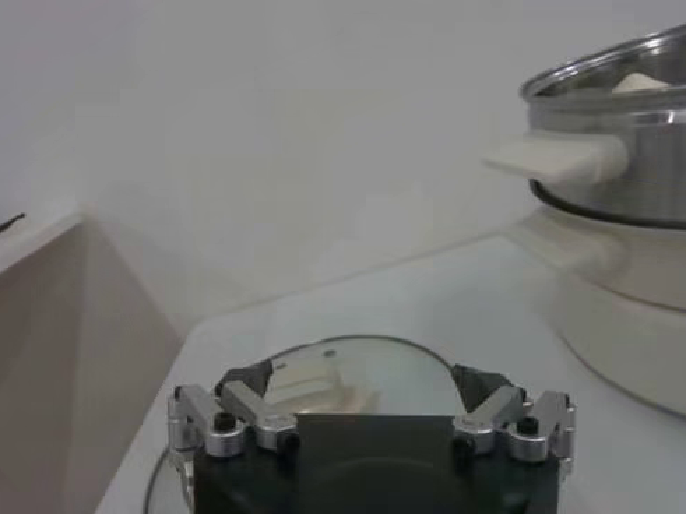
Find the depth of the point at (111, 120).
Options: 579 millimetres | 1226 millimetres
579 millimetres
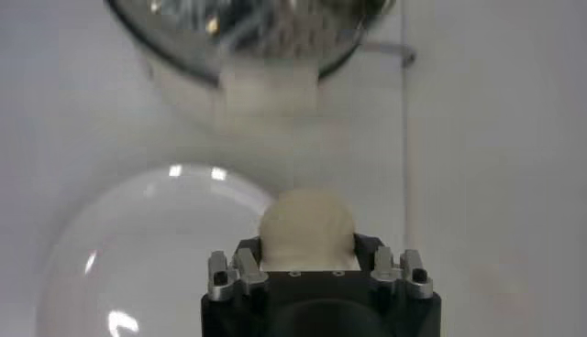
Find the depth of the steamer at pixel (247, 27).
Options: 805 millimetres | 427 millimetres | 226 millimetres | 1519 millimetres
226 millimetres
